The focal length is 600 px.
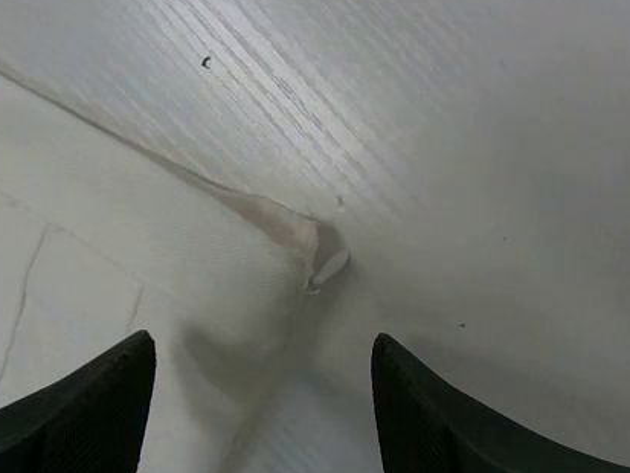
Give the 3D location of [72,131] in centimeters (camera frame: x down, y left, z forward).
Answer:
(-3.0, 7.0, 17.0)

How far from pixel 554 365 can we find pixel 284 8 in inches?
4.44

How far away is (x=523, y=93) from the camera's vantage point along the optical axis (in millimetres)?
145

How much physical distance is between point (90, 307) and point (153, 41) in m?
0.079

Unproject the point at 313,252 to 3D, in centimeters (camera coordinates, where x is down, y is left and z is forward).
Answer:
(0.4, 0.1, 15.6)

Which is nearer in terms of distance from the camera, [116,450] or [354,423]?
[116,450]

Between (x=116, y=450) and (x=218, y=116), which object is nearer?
(x=116, y=450)

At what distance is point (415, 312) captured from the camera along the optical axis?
0.157 m

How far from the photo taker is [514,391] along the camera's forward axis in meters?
0.154

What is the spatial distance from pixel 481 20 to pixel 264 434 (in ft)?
0.405

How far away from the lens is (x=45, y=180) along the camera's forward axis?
17.4 cm

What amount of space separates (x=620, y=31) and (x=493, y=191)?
0.145ft

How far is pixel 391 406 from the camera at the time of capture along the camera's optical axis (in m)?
0.116

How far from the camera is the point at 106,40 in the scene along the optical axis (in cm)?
16.6

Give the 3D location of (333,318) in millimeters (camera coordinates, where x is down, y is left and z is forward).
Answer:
(22, -5, 162)

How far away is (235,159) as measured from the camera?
0.162 metres

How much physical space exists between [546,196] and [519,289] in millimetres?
24

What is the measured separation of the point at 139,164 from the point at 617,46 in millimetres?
122

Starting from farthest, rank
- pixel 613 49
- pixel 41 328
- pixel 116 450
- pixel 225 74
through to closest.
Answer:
pixel 41 328 → pixel 225 74 → pixel 613 49 → pixel 116 450

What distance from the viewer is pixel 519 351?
0.152 m

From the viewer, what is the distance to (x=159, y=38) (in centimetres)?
16.3

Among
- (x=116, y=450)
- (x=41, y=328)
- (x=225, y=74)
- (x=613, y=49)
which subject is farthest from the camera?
(x=41, y=328)
